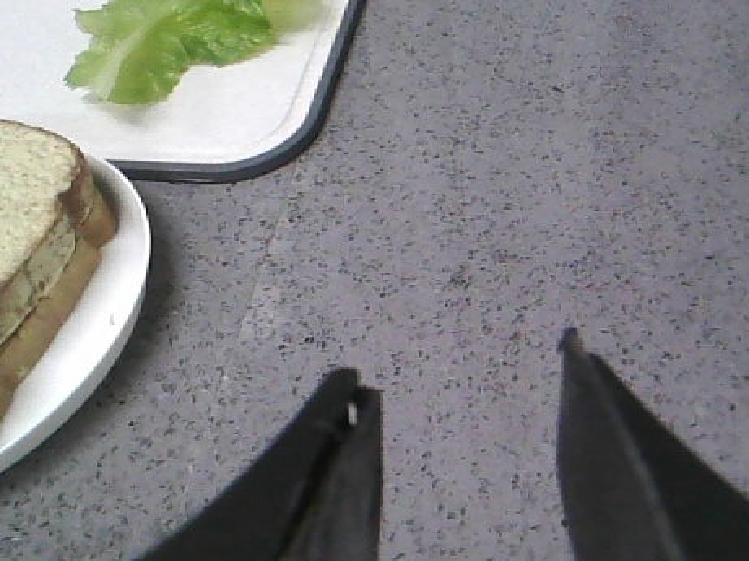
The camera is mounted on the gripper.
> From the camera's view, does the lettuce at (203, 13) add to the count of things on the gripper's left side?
yes
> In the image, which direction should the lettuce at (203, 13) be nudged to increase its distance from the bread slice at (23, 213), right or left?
right
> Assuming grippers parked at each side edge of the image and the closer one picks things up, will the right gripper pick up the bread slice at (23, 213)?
no
